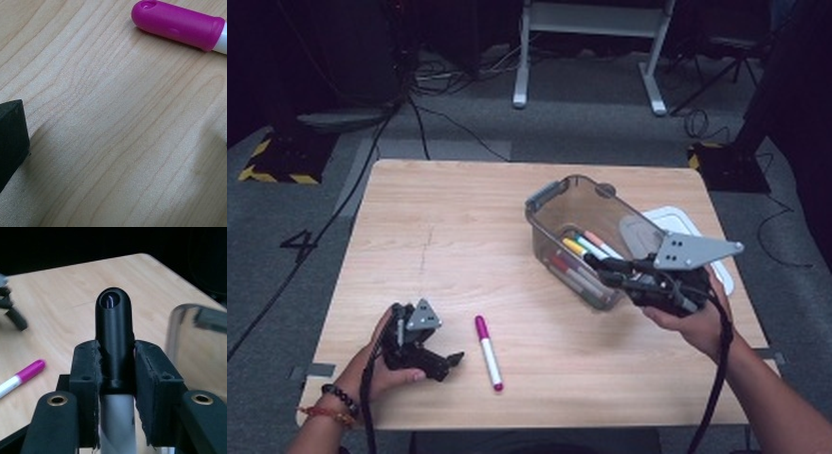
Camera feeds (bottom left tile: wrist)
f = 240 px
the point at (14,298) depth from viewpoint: 469 mm
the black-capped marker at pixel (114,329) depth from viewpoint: 114 mm
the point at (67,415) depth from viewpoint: 63 mm
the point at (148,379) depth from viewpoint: 83 mm
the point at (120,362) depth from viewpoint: 110 mm
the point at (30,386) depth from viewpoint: 333 mm
